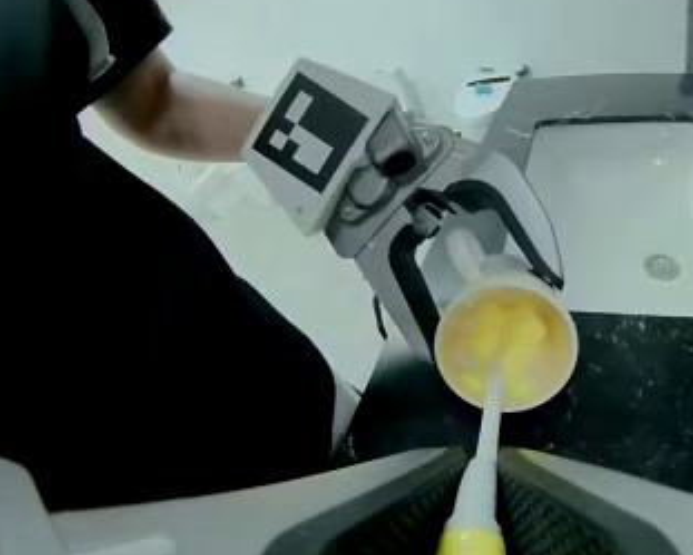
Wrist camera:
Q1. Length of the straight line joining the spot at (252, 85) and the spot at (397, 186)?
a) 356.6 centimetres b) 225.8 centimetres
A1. a

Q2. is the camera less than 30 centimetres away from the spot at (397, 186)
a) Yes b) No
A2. a

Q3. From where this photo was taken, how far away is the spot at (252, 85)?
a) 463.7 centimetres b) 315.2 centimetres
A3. b

